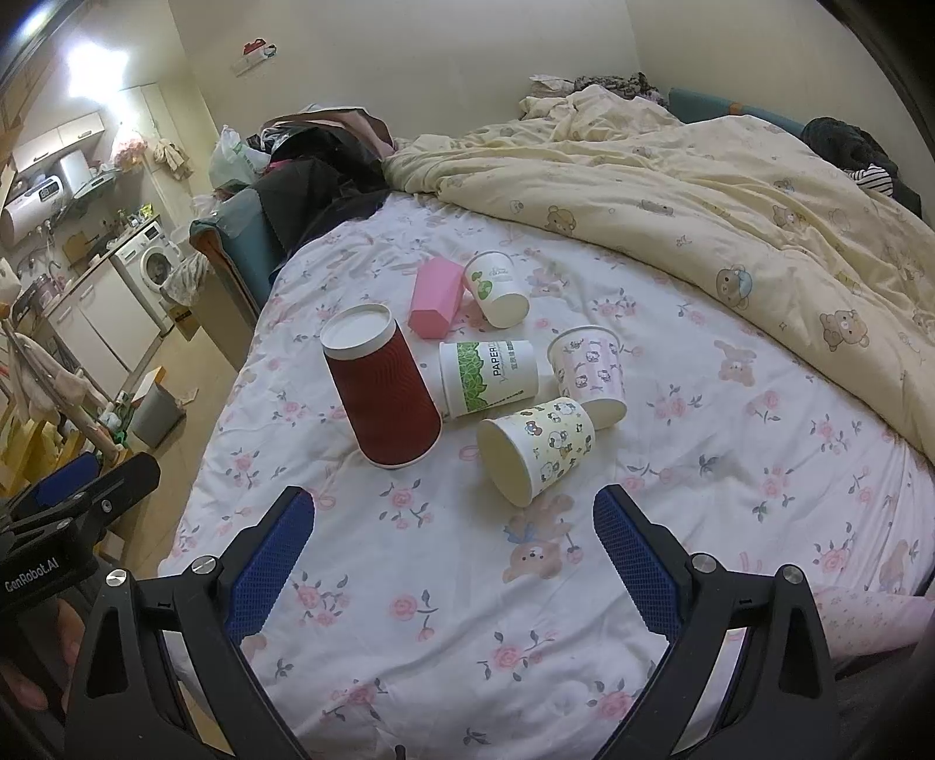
If the picture were mirrored vertically, on which side of the pink kitten-print cup at pixel <582, 355> would the red ripple-walled paper cup at pixel <394, 418> show up, right or left? -> Left.
To guide a person at the camera from the red ripple-walled paper cup at pixel <394, 418> to the pink kitten-print cup at pixel <582, 355>, do I say go right or left? -> Right.
